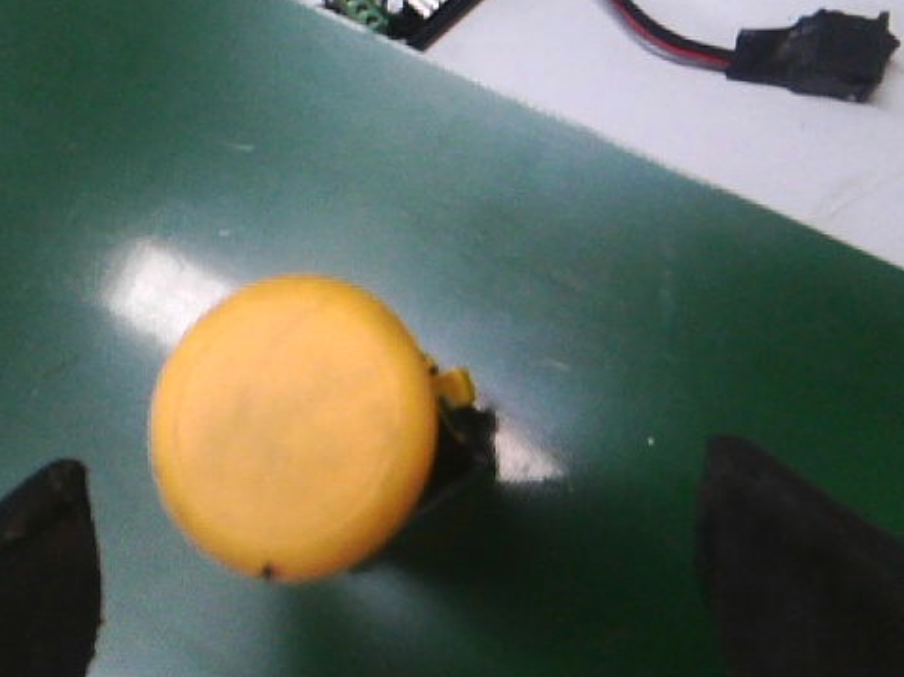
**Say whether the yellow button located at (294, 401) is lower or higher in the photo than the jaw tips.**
higher

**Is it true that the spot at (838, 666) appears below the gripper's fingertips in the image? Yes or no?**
yes

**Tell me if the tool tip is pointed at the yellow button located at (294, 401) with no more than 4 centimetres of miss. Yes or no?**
yes

